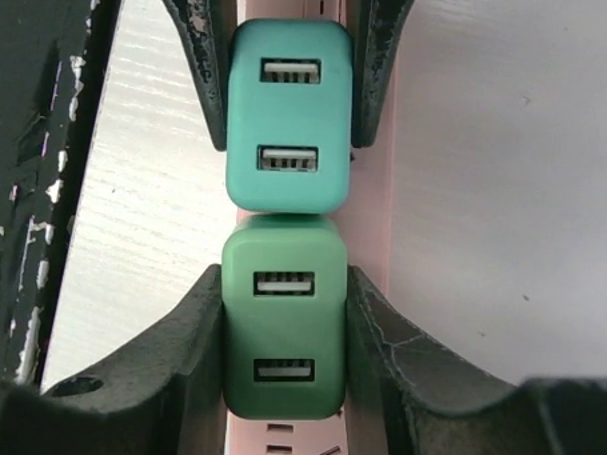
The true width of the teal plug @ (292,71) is 2.5 centimeters.
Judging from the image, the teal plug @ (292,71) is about 3.9 centimeters long.
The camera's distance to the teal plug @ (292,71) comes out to 11.9 centimeters.
